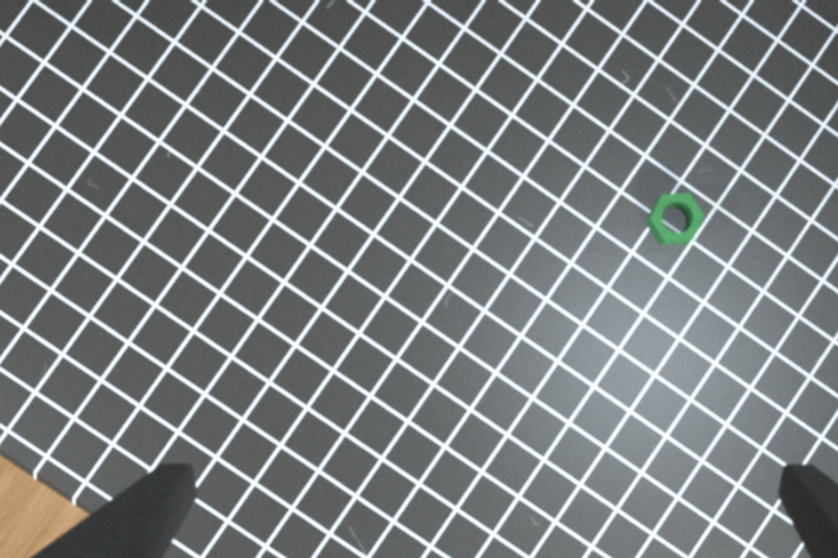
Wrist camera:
- Tell me how to nudge the arm so it's aiming right at the nut at (685,208). A rough figure will do.
- 39 mm to the right and 12 mm up
- how much do we shift the wrist sideways to center the fingers on the spot at pixel (88,67)
A rough figure will do.
- 81 mm to the left
- pointing at the spot at pixel (482,176): required horizontal and vertical move
A rough figure will do.
- 2 mm to the left and 18 mm up
- Is the nut at (685,208) beyond where the jaws end up after a 36 mm advance along their pointing direction? Write 1 for yes and 0 for no.
- 1
- Looking at the gripper, is the spot at pixel (613,234) off to its left or its right?
- Right
